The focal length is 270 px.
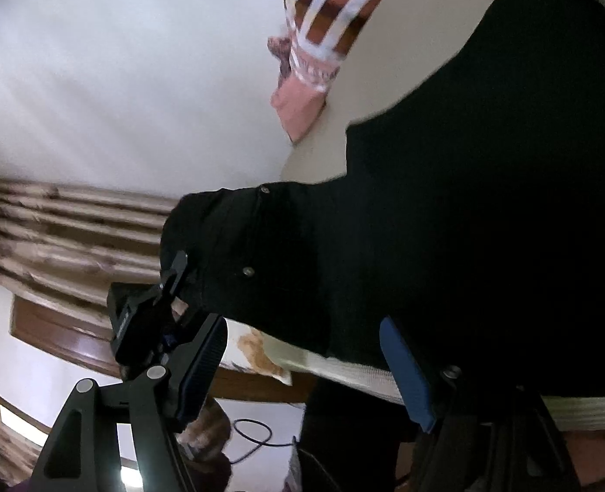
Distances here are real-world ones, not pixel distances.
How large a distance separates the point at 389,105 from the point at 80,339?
1676mm

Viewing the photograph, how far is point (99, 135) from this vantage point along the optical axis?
79.6 cm

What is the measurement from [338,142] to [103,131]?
3.211 feet

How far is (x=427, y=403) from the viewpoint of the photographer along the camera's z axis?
0.06 metres

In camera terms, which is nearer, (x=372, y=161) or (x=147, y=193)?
(x=372, y=161)

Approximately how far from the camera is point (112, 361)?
1086 mm

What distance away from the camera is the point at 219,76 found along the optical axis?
63.2 centimetres

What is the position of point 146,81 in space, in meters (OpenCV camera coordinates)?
(-0.481, -0.510, 0.615)

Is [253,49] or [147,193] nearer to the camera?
[253,49]

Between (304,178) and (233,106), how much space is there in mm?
404

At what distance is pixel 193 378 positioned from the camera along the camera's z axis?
7.5 centimetres

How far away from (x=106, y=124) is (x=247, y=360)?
40.24 inches

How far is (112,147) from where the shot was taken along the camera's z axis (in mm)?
876

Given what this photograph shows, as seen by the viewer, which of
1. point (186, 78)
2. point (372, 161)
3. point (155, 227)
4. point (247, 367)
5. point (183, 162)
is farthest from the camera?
point (155, 227)

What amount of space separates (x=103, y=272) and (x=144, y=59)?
1.07m

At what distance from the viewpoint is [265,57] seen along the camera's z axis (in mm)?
574

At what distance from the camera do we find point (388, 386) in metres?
0.18

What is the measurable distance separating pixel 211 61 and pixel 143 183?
79.9 cm

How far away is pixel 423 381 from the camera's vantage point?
0.227 feet

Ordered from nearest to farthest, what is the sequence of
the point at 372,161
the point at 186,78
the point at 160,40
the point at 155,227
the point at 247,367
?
the point at 372,161 < the point at 160,40 < the point at 186,78 < the point at 247,367 < the point at 155,227

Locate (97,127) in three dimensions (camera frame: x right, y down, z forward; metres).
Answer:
(-0.811, -0.472, 0.757)

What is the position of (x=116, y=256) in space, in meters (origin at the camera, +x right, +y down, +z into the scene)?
(-0.912, 0.047, 1.093)

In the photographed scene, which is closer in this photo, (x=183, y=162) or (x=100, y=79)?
(x=100, y=79)
